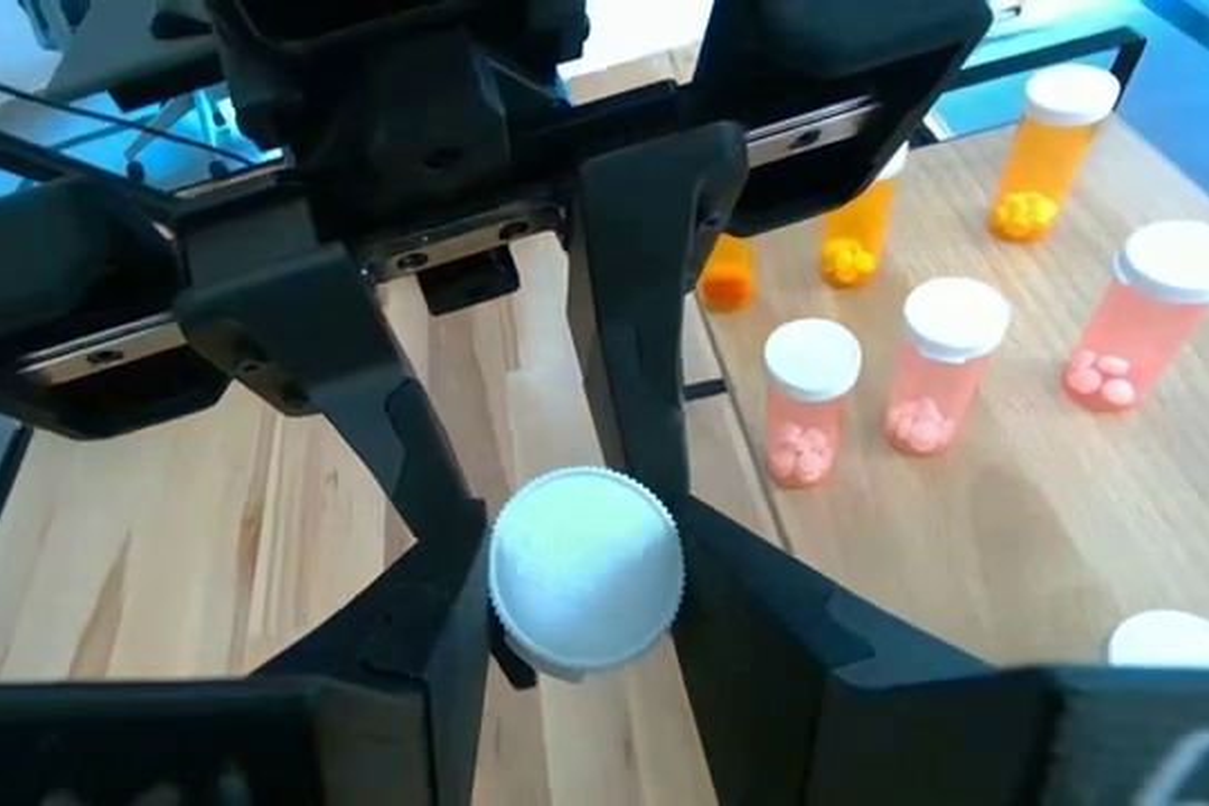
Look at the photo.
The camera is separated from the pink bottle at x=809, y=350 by 211 millimetres.
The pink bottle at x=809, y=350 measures 21 millimetres across.
